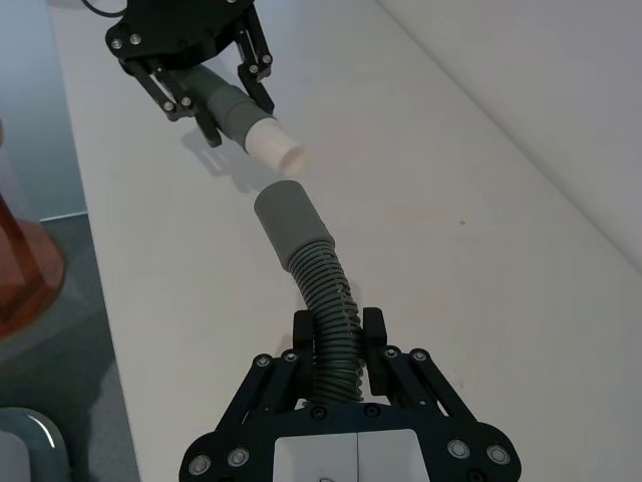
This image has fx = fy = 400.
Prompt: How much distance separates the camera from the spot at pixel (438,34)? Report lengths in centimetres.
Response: The spot at pixel (438,34) sits about 52.9 centimetres away.

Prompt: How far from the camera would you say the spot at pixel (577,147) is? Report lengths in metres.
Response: The camera is 0.437 metres from the spot at pixel (577,147).

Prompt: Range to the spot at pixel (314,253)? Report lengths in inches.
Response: 6.5 inches or so.

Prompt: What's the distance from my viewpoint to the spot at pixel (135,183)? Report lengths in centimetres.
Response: Looks like 35.4 centimetres.

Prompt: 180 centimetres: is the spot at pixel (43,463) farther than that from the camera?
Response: no

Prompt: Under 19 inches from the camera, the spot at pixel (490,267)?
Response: yes

